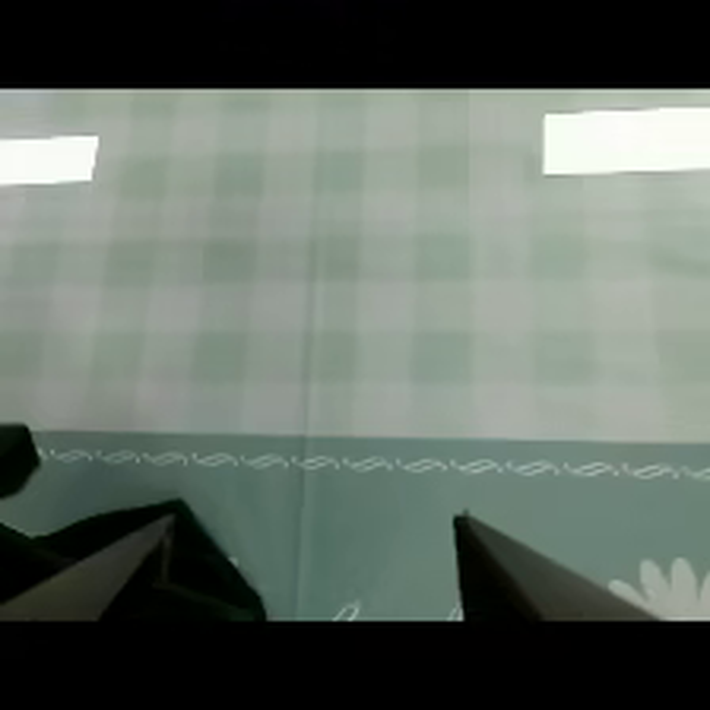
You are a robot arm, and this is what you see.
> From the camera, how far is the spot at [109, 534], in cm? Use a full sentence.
The range from the camera to the spot at [109, 534] is 50.1 cm.
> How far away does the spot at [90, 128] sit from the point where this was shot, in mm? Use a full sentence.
The distance from the camera to the spot at [90, 128] is 613 mm.
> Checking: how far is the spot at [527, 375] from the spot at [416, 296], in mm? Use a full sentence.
The direct distance between the spot at [527, 375] and the spot at [416, 296] works out to 96 mm.
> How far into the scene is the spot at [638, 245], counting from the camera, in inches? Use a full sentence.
From the lens, the spot at [638, 245] is about 19.9 in away.
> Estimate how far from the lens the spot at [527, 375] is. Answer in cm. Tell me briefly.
The spot at [527, 375] sits 49.0 cm from the camera.
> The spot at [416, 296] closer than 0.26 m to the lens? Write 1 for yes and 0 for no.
0
